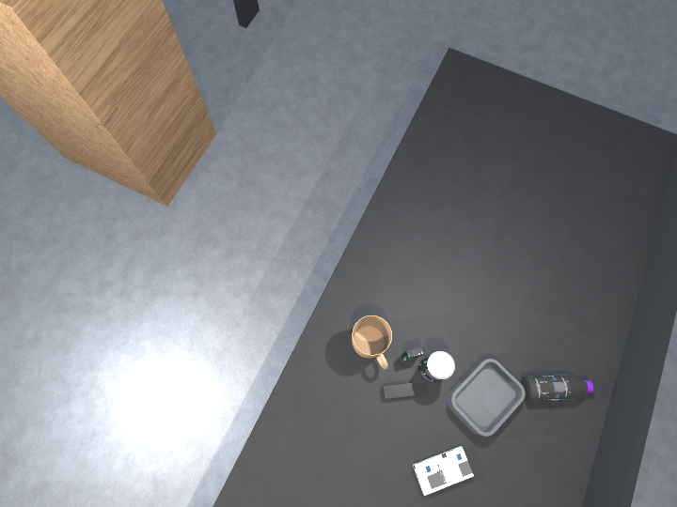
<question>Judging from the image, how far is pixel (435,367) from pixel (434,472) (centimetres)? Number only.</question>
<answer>25.8</answer>
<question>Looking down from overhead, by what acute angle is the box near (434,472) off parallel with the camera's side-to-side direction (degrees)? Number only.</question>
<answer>19</answer>
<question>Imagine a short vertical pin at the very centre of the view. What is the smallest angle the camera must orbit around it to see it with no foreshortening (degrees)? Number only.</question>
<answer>70</answer>
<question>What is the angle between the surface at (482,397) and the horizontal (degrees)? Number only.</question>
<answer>0</answer>
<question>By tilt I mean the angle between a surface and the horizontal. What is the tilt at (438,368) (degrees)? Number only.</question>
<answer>0</answer>
